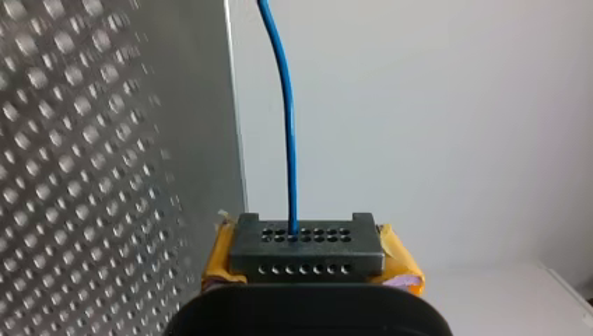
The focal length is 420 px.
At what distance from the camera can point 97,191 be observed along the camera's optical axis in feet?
0.961

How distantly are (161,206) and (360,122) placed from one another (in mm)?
830

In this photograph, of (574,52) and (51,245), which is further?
(574,52)

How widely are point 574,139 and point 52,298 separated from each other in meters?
1.378

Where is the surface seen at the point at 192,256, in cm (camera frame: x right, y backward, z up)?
(-8.5, -33.9, -6.2)

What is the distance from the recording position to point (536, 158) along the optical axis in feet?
4.130

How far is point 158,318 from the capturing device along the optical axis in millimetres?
366

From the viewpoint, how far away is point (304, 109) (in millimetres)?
1028

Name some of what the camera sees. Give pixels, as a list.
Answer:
- black perforated block [308, 248]

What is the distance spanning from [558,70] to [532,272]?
661 mm

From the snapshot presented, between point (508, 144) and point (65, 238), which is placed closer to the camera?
point (65, 238)

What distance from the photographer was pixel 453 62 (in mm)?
1052

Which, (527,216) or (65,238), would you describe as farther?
(527,216)

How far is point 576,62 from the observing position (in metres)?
1.126

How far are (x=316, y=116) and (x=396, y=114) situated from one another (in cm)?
21.4

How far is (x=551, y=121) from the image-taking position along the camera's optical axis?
120.0 centimetres

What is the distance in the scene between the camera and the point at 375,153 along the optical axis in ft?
3.727

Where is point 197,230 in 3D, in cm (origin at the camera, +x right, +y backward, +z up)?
(-7.8, -32.6, -3.9)
